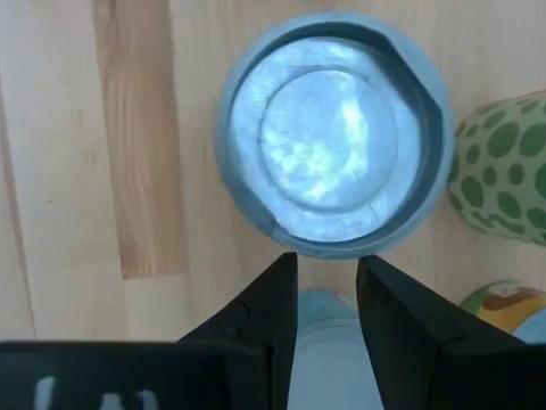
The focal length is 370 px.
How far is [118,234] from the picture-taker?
0.630 feet

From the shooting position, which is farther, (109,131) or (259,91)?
(109,131)

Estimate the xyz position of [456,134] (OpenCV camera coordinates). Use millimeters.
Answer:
(82, -31, 161)

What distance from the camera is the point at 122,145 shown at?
0.189m

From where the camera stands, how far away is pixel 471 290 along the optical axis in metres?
0.170

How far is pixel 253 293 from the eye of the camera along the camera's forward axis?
0.079 metres

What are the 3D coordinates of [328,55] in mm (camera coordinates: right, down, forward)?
(14, -38, 95)

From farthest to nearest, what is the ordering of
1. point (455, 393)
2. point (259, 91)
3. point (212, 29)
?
point (212, 29) → point (259, 91) → point (455, 393)

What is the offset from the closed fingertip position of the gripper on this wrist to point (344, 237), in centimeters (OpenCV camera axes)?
(0.3, -1.1, -0.5)

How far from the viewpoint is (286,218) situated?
0.099 metres

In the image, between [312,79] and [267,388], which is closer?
[267,388]

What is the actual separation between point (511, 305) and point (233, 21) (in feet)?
0.539

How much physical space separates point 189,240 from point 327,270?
77 mm

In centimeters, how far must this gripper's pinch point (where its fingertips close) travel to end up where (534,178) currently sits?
7.4

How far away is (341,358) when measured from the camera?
0.431 ft

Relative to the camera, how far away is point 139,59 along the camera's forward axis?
7.37 inches

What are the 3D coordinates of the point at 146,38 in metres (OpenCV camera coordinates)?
(-0.062, -0.082, 0.187)

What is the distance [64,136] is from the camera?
7.31 inches

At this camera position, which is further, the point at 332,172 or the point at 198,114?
the point at 198,114

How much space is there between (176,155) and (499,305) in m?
0.167

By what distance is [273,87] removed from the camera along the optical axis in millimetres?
95

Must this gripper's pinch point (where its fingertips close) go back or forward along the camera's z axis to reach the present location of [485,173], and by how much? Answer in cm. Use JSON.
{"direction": "forward", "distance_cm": 2.8}

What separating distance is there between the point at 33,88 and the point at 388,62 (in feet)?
0.555

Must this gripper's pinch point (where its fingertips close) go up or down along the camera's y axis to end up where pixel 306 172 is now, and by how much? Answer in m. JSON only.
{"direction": "up", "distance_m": 0.028}

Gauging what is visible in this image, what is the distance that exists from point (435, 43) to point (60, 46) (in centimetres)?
17.4

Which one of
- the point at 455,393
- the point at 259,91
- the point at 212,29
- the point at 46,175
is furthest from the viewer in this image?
the point at 46,175

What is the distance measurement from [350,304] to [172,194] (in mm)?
104
